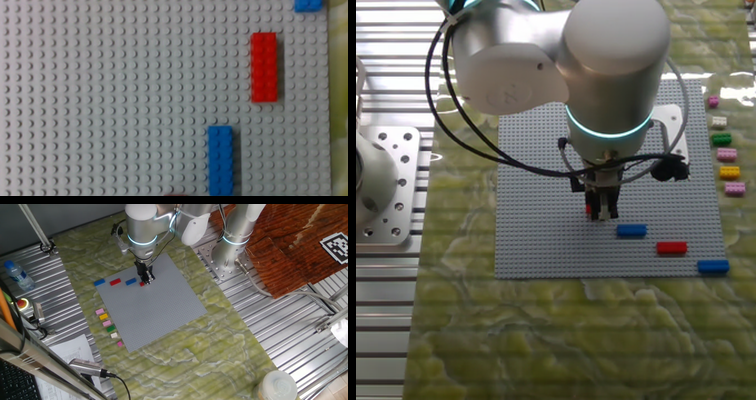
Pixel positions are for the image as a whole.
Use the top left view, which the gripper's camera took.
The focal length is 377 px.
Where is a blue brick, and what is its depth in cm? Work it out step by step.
Pixel: (222, 160)
Edges: (209, 161), (232, 161)
Apparent span = 232 - 209 = 23 px
Physical span ~ 1.6 cm
Depth = focal length * physical span / apparent span = 377 * 1.6 / 23 = 26.2 cm
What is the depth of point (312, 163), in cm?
26.6
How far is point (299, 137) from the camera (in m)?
0.267
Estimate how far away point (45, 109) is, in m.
0.260
